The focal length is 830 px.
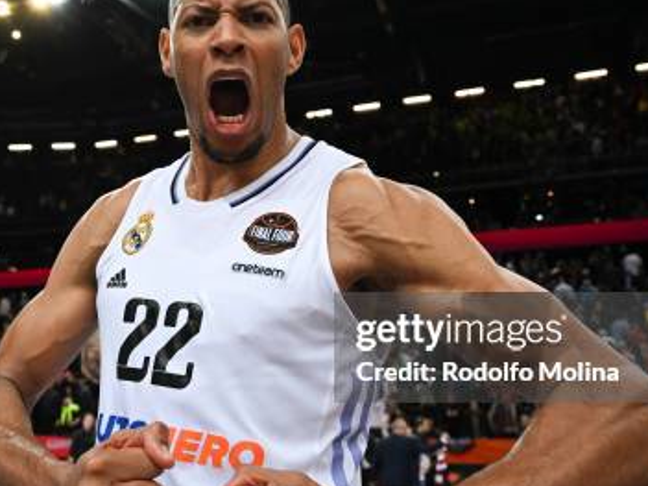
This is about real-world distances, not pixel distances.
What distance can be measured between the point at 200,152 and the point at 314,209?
0.40 m

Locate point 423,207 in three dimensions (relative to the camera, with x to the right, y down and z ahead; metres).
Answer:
(0.22, -0.08, 1.89)

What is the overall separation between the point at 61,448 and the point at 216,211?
13.2m

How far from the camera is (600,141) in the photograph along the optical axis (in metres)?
21.9

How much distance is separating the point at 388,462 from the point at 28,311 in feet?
28.4

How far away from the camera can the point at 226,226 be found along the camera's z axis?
6.49ft

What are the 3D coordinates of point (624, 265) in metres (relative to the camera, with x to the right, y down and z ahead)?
(6.33, 0.46, 18.45)

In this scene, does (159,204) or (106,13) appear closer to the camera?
(159,204)

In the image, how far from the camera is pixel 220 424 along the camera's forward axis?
1.74 metres

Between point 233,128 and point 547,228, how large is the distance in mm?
19096

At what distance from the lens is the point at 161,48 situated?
7.38 ft

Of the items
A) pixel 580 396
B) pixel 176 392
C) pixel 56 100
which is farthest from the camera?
pixel 56 100

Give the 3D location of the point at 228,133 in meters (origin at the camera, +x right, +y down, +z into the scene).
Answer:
(-0.24, -0.27, 2.05)

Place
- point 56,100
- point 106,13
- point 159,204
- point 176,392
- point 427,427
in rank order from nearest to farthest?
point 176,392, point 159,204, point 427,427, point 106,13, point 56,100

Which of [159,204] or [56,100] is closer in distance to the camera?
[159,204]

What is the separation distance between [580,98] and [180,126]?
39.5 feet

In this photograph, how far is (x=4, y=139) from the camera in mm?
27741

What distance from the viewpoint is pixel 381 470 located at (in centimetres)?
1042

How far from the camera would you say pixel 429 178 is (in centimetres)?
2298

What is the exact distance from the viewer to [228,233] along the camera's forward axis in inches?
76.9

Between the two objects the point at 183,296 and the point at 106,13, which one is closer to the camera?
the point at 183,296

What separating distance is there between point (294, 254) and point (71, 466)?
0.66m

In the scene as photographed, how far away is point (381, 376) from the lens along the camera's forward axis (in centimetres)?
191
